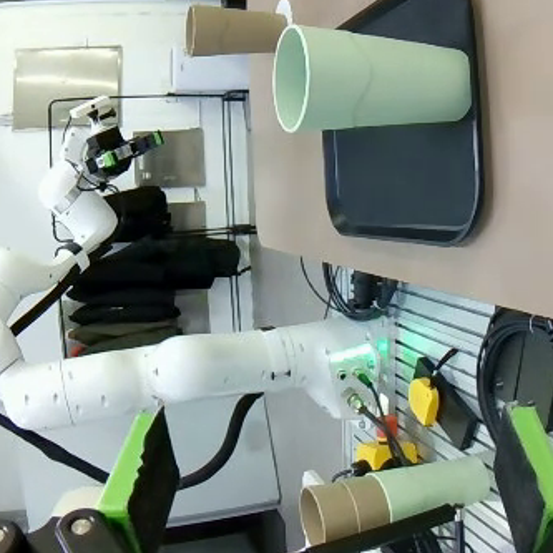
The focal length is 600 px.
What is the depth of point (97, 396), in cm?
87.3
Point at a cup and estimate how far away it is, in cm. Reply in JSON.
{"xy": [337, 78], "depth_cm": 44.1}
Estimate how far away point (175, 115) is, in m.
4.142
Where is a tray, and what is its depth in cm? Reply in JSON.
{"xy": [401, 183], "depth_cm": 63.7}
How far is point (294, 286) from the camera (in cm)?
357.6
